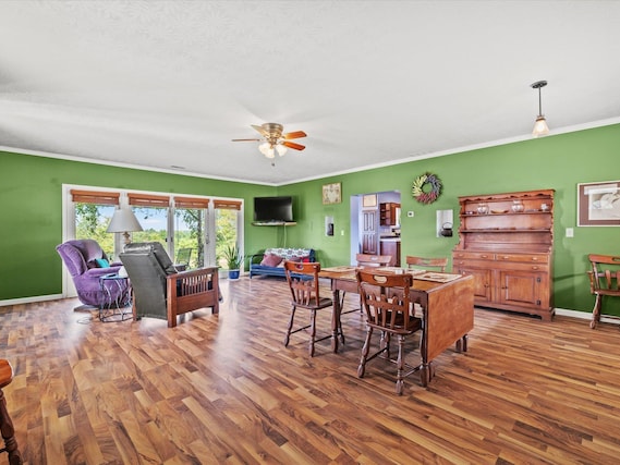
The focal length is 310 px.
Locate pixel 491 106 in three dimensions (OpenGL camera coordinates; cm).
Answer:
(200, 139, -336)

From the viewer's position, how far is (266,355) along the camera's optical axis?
9.73 ft

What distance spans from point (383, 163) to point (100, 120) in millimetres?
4594

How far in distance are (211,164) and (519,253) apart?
5.48 meters

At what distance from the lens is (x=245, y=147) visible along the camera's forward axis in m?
5.06

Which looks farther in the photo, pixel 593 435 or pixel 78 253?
pixel 78 253

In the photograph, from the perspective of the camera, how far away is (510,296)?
13.5 ft

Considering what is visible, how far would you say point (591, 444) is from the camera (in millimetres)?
1659

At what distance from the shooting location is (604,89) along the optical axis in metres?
2.94

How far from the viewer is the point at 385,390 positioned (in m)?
2.30

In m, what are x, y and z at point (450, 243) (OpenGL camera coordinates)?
(2.39, -0.18, -5.21)

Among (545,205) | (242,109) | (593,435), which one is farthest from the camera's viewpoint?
(545,205)

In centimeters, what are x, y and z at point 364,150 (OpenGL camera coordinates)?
(94, 139, -529)

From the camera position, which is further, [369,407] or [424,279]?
[424,279]

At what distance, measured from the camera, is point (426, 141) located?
15.3 ft

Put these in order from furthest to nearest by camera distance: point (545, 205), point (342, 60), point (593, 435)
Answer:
point (545, 205), point (342, 60), point (593, 435)

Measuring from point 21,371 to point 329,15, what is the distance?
3.69m

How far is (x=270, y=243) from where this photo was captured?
854 cm

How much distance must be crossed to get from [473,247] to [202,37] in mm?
4479

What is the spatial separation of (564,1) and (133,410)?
3.75 metres

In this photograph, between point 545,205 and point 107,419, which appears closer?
point 107,419

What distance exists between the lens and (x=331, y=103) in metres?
3.36

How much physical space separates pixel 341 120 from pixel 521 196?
2802 mm
